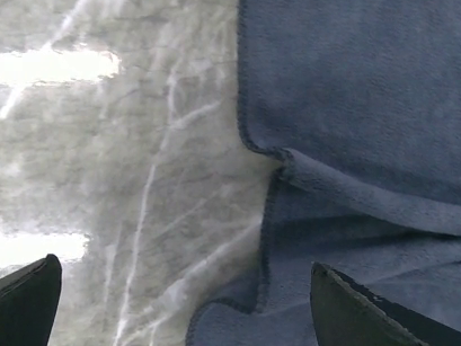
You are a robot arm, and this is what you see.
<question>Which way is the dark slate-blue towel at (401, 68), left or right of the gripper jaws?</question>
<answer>Right</answer>
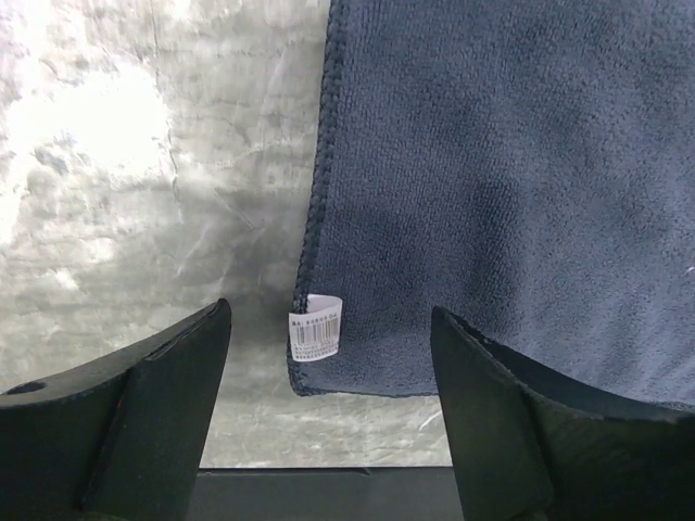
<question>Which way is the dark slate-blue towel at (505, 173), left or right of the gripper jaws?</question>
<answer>Right</answer>
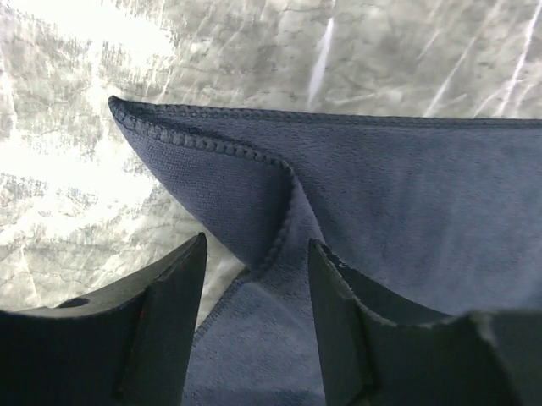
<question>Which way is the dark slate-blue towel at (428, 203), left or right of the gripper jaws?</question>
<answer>Right</answer>
